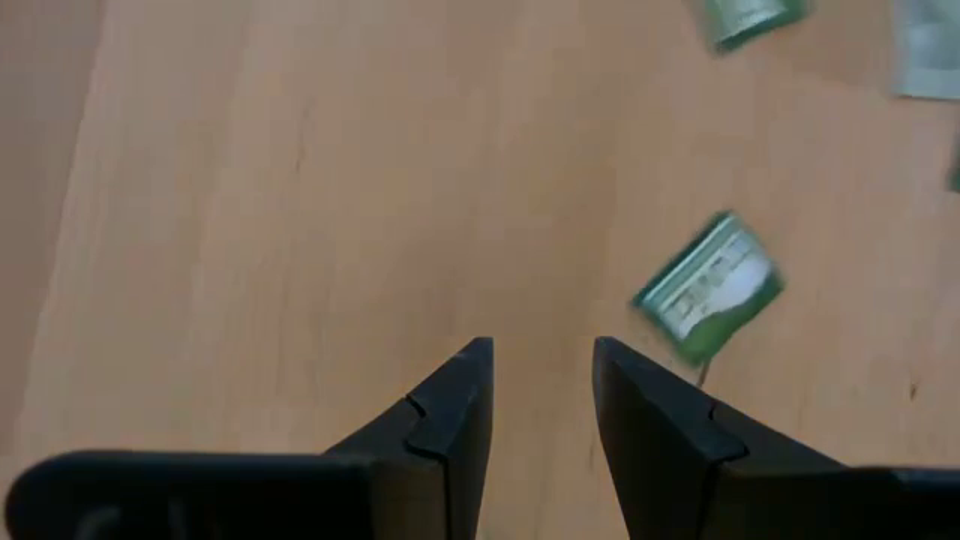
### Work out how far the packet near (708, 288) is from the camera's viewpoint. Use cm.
Looks like 19.2 cm.

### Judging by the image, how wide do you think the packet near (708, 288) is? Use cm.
I'd say 5.3 cm.

